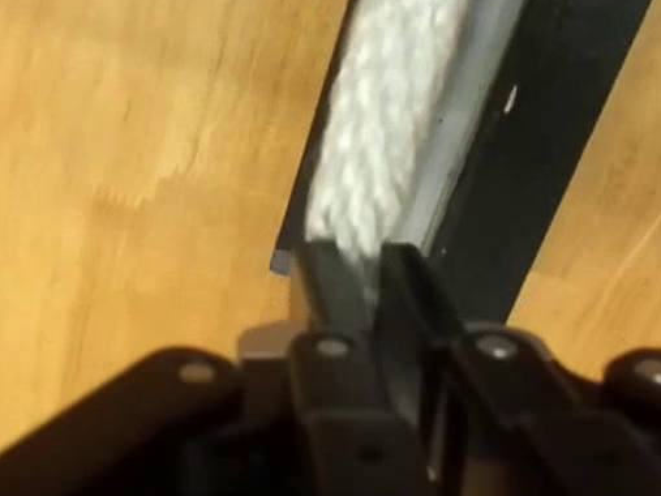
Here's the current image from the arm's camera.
which is deeper the spot at pixel x=14, y=103 or the spot at pixel x=420, y=286
Answer: spot at pixel x=14, y=103
please estimate depth for the spot at pixel x=38, y=435
I need it in inches. Just the number.
Answer: 4.1
Find the depth of the spot at pixel x=492, y=171. I need it in inches. Just the number.
Answer: 10.3
How far does the camera sit from the spot at pixel x=459, y=94 (inches)? Just the number.
Answer: 9.9
Is the spot at pixel x=141, y=123 less than 9 inches from the camera? Answer yes or no.
Answer: No
In this image, is the spot at pixel x=369, y=178 over 3.3 inches away from the camera? Answer yes or no.
Answer: Yes
